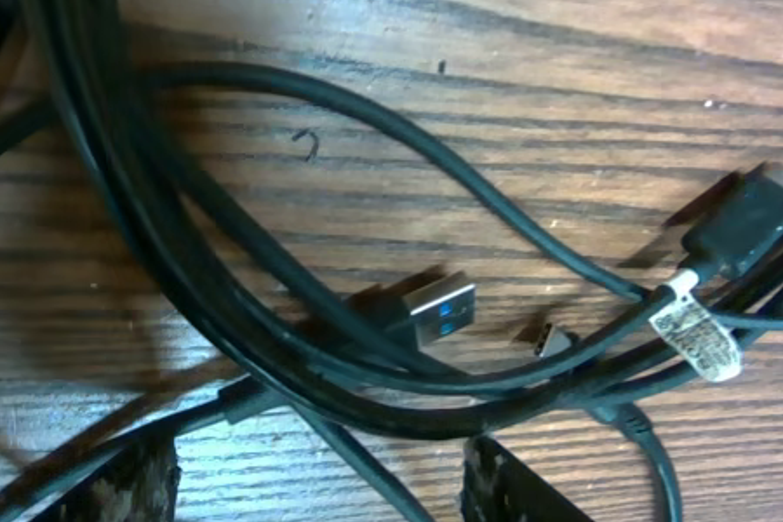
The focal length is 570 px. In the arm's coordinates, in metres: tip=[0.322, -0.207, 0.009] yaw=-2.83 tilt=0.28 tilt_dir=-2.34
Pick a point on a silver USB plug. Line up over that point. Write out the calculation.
Silver USB plug: pixel (441, 303)
Going straight down, the gripper lands at: (305, 414)
Offset right in the image ~ 0.024 m
Offset up in the image ~ 0.022 m
Image right, in the arm's axes = (cos(yaw), sin(yaw)) = (cos(-2.83), sin(-2.83)) = (-0.952, -0.307)
Image up, in the arm's axes = (-sin(yaw), cos(yaw)) = (0.307, -0.952)
Move = offset right * image right + offset up * image up = 0.024 * (-0.952, -0.307) + 0.022 * (0.307, -0.952) = (-0.016, -0.028) m
New position = tip + move = (0.322, -0.207) + (-0.016, -0.028) = (0.306, -0.235) m
Length of the move = sqrt((-0.016)**2 + (-0.028)**2) = 0.032 m
Lined up before the move (within 0.02 m)? 0.032 >= 0.02, so no
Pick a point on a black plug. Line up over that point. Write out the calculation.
Black plug: pixel (754, 214)
Going straight down, the gripper lands at: (305, 414)
Offset right in the image ~ 0.088 m
Offset up in the image ~ 0.037 m
Image right, in the arm's axes = (cos(yaw), sin(yaw)) = (cos(-2.83), sin(-2.83)) = (-0.952, -0.307)
Image up, in the arm's axes = (-sin(yaw), cos(yaw)) = (0.307, -0.952)
Move = offset right * image right + offset up * image up = 0.088 * (-0.952, -0.307) + 0.037 * (0.307, -0.952) = (-0.072, -0.062) m
New position = tip + move = (0.322, -0.207) + (-0.072, -0.062) = (0.250, -0.269) m
Length of the move = sqrt((-0.072)**2 + (-0.062)**2) = 0.095 m
Lined up before the move (within 0.02 m)? 0.095 >= 0.02, so no
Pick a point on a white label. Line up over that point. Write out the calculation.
White label: pixel (693, 331)
Going straight down, the gripper lands at: (305, 414)
Offset right in the image ~ 0.072 m
Offset up in the image ~ 0.017 m
Image right, in the arm's axes = (cos(yaw), sin(yaw)) = (cos(-2.83), sin(-2.83)) = (-0.952, -0.307)
Image up, in the arm's axes = (-sin(yaw), cos(yaw)) = (0.307, -0.952)
Move = offset right * image right + offset up * image up = 0.072 * (-0.952, -0.307) + 0.017 * (0.307, -0.952) = (-0.063, -0.038) m
New position = tip + move = (0.322, -0.207) + (-0.063, -0.038) = (0.259, -0.245) m
Length of the move = sqrt((-0.063)**2 + (-0.038)**2) = 0.074 m
Lined up before the move (within 0.02 m)? 0.074 >= 0.02, so no
